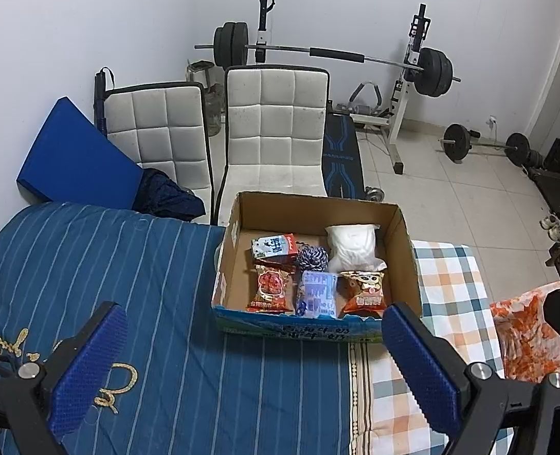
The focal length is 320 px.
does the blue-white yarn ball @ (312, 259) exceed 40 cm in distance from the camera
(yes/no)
Yes
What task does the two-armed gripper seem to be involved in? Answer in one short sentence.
It seems to be packing items into a box or taking them out.
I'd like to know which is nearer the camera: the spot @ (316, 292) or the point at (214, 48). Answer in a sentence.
Comparing the spot @ (316, 292) and the point at (214, 48), the smaller distance from the camera belongs to the spot @ (316, 292).
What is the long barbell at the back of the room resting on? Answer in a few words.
A weight rack
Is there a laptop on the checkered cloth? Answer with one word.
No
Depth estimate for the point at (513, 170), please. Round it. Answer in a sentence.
Relative to the camera, the point at (513, 170) sits at a depth of 222 cm.
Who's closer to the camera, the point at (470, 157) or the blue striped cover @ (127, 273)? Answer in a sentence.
Between the blue striped cover @ (127, 273) and the point at (470, 157), the nearer to the camera turns out to be the blue striped cover @ (127, 273).
